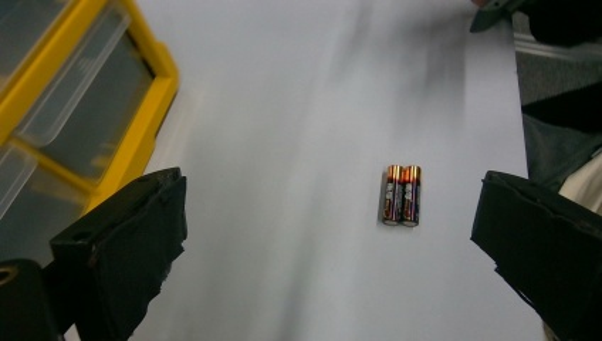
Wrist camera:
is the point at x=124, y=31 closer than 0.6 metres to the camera yes
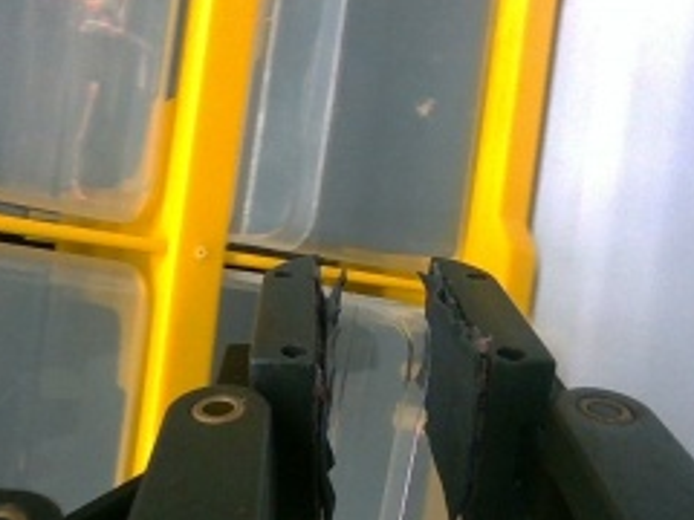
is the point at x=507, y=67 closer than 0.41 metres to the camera yes
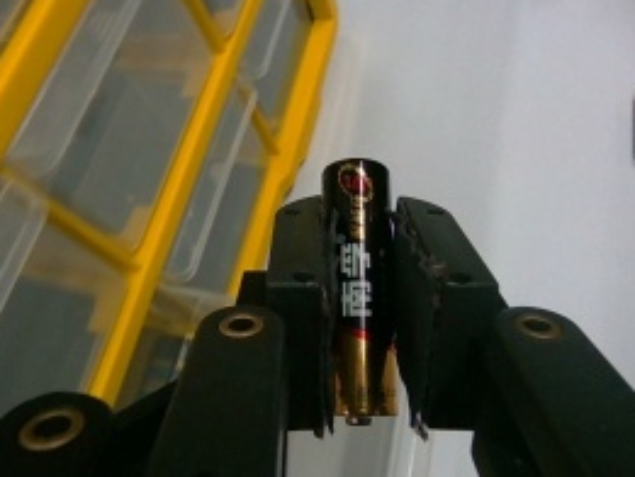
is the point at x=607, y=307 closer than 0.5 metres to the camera yes
